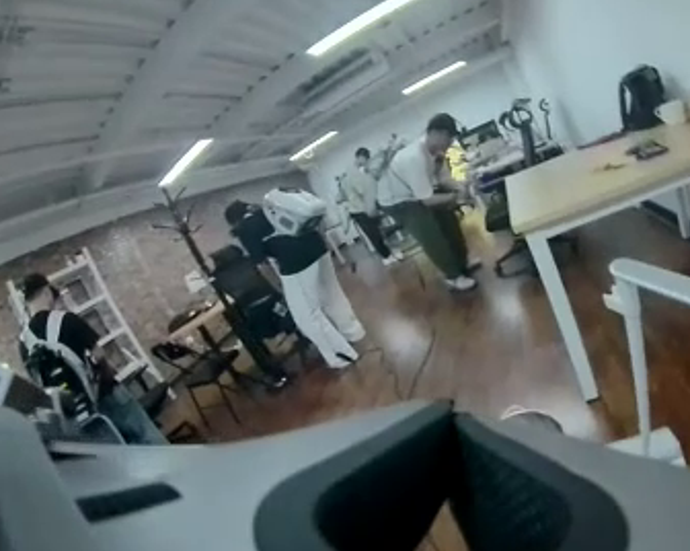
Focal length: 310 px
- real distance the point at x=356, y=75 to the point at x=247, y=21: 2.06 metres
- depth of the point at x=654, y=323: 0.87 metres
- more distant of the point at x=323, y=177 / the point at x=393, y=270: the point at x=323, y=177
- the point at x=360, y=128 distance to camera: 4.88 metres
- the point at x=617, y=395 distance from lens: 0.79 metres
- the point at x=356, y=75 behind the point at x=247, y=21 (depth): 1.62 metres
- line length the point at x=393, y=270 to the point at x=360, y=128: 2.66 metres
